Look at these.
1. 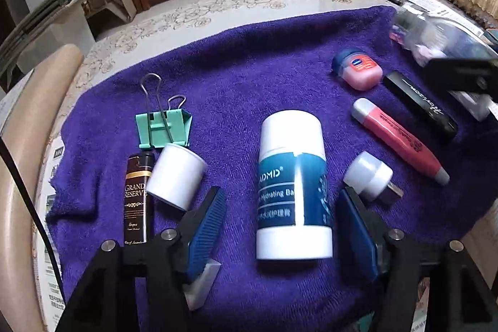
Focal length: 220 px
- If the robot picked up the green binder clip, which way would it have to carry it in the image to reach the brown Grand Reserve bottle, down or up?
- Down
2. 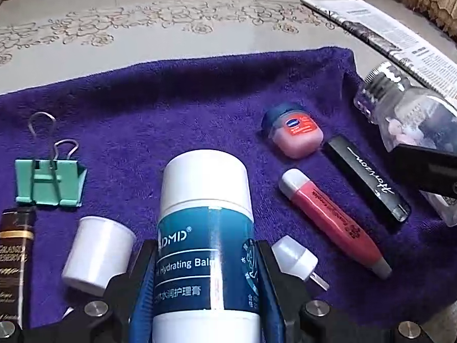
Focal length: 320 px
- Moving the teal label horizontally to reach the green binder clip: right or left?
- Left
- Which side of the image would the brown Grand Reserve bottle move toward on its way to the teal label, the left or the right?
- Right
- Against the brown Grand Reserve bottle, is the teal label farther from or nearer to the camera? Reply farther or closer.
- Closer
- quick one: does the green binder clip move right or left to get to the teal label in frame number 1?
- Right
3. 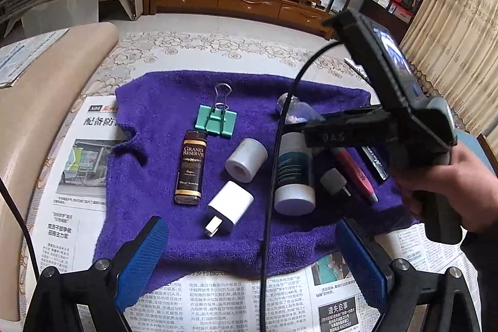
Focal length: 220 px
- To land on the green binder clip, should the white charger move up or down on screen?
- Up
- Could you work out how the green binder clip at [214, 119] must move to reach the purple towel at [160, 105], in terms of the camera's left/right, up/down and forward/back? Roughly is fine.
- Left by 65 millimeters, up by 19 millimeters and back by 2 millimeters
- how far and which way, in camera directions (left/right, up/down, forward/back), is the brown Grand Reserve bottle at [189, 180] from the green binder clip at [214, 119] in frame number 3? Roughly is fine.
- Left by 15 millimeters, down by 61 millimeters and back by 46 millimeters
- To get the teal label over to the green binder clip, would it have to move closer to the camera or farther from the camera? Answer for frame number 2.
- Farther
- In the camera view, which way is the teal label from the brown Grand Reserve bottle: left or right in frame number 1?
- Right
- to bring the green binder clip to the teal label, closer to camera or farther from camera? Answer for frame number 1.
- Closer
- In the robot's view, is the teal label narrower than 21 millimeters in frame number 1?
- Nope
